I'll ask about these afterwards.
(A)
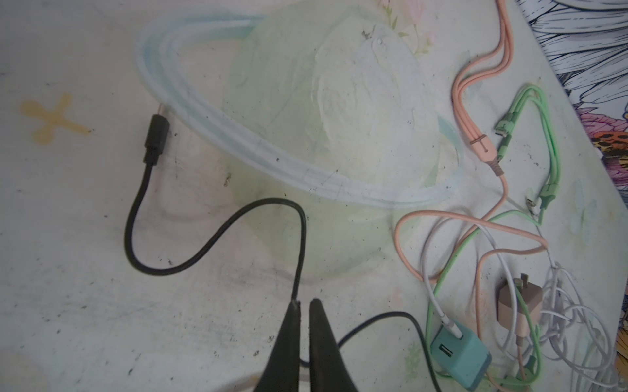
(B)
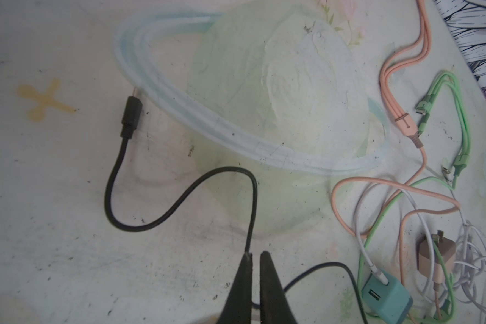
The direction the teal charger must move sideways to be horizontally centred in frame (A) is left.
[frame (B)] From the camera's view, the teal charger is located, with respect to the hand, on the right.
